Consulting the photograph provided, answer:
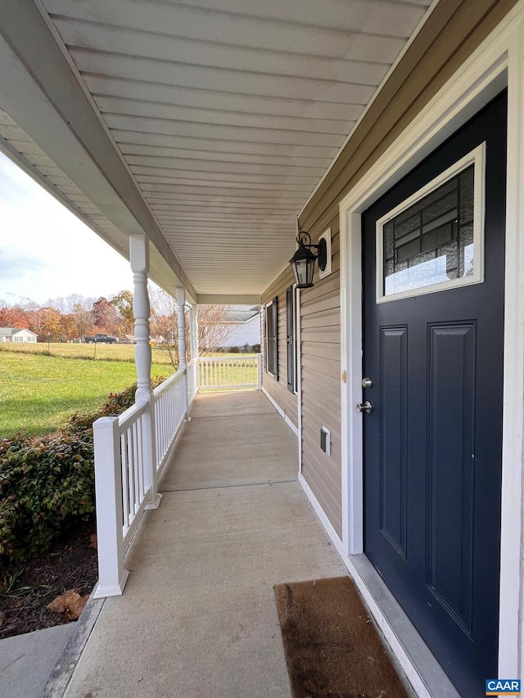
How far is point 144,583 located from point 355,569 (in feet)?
3.99

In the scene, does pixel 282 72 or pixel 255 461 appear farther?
pixel 255 461

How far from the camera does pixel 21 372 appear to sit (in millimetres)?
6234

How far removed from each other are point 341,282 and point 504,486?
1.29 metres

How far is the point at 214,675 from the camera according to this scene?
3.88 ft

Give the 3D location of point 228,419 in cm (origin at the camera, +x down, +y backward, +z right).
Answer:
(121, -491, -58)

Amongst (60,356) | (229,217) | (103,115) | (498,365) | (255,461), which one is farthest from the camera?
(60,356)

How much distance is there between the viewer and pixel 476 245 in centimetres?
92

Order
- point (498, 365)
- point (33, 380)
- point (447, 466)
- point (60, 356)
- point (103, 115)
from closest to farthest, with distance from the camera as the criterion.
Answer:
point (498, 365) → point (447, 466) → point (103, 115) → point (33, 380) → point (60, 356)

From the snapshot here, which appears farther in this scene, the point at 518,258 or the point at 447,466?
the point at 447,466

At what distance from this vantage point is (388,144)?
128 cm

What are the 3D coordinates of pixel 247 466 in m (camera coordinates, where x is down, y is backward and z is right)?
(1.29, -3.13, -0.16)

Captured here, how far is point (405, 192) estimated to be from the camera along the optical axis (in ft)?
4.26

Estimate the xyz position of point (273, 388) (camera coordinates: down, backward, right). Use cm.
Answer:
(83, -599, 23)

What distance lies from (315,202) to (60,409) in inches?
223

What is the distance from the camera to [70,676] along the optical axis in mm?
1182

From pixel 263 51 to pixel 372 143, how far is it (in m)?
0.64

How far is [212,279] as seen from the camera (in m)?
5.66

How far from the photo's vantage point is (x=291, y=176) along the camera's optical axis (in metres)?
2.01

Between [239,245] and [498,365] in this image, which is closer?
[498,365]

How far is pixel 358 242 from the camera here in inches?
66.4

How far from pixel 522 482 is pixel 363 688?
1.12 meters

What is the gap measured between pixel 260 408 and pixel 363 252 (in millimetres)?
4274
